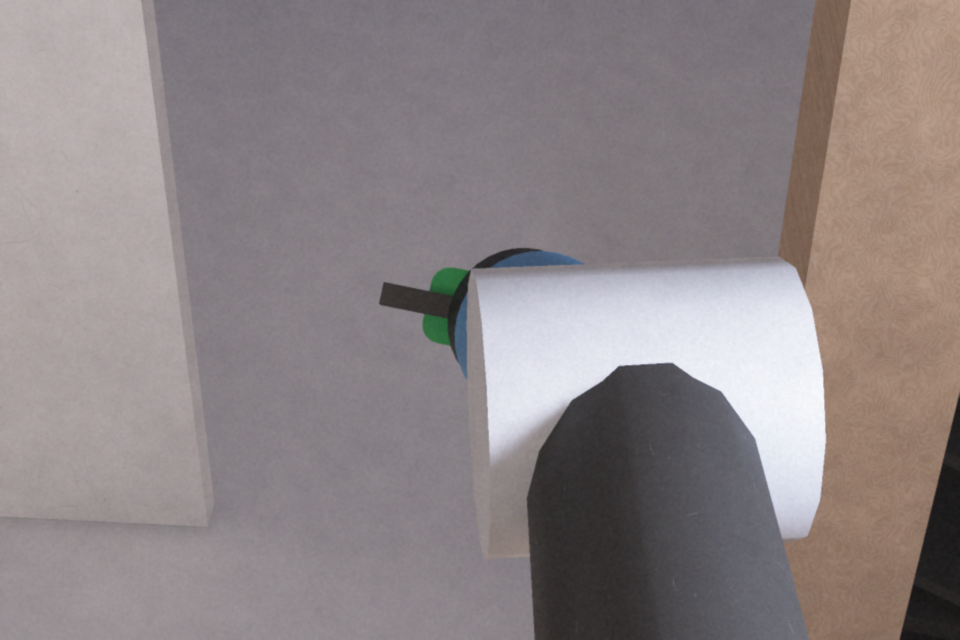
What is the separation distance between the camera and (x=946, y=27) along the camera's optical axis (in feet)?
3.466

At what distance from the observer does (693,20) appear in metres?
3.132

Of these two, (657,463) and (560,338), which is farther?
(560,338)

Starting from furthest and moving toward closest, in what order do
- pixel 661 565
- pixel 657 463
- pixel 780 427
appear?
pixel 780 427 → pixel 657 463 → pixel 661 565

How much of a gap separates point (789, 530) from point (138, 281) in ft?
4.629

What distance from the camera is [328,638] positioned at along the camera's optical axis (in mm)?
1911

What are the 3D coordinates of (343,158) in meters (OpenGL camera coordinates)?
(-0.225, 0.267, -2.733)

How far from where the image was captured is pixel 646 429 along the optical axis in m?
0.444

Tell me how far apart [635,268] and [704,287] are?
0.025m

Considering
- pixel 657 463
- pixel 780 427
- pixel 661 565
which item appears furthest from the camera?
pixel 780 427

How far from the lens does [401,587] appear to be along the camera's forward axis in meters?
1.976

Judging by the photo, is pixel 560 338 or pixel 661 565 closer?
pixel 661 565

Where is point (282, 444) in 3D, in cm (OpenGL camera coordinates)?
(-25.9, -16.3, -217.5)

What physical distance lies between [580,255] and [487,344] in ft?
6.747

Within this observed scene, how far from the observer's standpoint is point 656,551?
1.310 feet

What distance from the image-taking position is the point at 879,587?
4.487 feet

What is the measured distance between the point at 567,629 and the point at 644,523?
1.31 inches

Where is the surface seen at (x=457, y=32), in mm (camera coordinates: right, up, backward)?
(-42, 536, -3085)

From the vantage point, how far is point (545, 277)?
1.621 feet

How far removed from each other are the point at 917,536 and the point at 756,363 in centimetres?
91.2

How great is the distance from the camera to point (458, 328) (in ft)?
2.100

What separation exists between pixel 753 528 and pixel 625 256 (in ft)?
6.935

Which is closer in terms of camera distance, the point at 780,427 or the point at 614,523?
the point at 614,523
